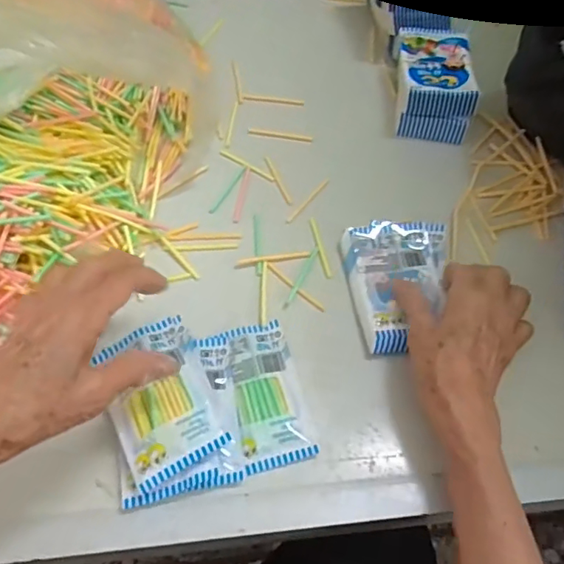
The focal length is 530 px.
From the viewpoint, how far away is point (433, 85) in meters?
0.51

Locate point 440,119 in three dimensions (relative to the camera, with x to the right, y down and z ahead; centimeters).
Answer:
(15.3, -15.7, 51.5)

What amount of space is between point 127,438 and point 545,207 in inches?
15.84

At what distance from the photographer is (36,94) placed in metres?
0.48

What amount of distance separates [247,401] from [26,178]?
25.6 centimetres

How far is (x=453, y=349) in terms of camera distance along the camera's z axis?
0.34 metres

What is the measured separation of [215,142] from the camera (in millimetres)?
517

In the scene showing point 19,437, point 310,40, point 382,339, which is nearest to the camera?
point 19,437

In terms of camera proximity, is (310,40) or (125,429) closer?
(125,429)

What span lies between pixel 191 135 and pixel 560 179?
35.4 centimetres

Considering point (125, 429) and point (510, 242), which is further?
point (510, 242)

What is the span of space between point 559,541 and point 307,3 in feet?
3.17

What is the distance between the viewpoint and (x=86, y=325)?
283 millimetres

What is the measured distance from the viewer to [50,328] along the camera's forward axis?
0.907 ft

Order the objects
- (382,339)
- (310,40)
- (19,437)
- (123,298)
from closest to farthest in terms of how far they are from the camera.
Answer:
(19,437) < (123,298) < (382,339) < (310,40)

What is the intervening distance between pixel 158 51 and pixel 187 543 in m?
0.39

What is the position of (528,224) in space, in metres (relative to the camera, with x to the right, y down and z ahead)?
(0.219, -0.051, 0.475)

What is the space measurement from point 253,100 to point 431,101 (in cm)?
17.8

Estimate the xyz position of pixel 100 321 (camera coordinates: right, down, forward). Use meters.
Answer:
(-0.099, 0.021, 0.290)

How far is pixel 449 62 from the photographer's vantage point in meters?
0.53

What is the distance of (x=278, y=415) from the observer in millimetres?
371

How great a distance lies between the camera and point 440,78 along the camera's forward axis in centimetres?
51.4

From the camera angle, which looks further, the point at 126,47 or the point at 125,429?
the point at 126,47
